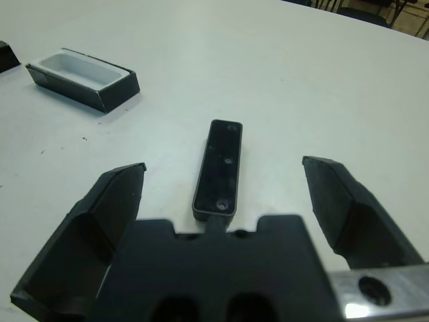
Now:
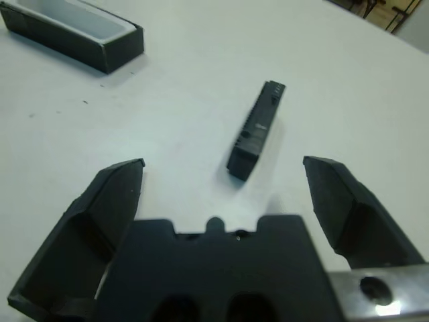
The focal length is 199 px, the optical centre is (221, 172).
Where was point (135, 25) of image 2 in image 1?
[129, 71]
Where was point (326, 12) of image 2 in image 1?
[326, 25]
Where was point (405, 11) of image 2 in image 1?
out of view
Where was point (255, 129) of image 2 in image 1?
moved
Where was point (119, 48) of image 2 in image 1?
[114, 92]
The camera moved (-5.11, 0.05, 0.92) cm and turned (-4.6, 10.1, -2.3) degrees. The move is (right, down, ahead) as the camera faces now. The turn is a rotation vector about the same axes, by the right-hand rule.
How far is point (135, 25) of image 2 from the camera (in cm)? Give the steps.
Match in image 1: (129, 71)
Lens distortion: small
With the camera's turn undone = (129, 71) rotated by (4.6, -10.1, 2.3) degrees = (81, 32)
Parallax in x = 81 - 135 = -54 px
Pixels from centre = 81 - 221 = -140 px
Depth = (focal length * move right - pixels from centre * move ahead) / parallax = (199 * (-5.11) - (-140) * 0.92) / (-54) = (-1016.89 - (-128.8)) / (-54) = -888.09 / (-54) = 16.4 cm
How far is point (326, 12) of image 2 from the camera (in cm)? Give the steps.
Match in image 1: (326, 25)
Lens distortion: small
With the camera's turn undone = (326, 25) rotated by (4.6, -10.1, 2.3) degrees = (295, 15)
Parallax in x = 295 - 326 = -31 px
Pixels from centre = 295 - 221 = 74 px
Depth = (focal length * move right - pixels from centre * move ahead) / parallax = (199 * (-5.11) - 74 * 0.92) / (-31) = (-1016.89 - 68.08) / (-31) = -1084.97 / (-31) = 35.0 cm
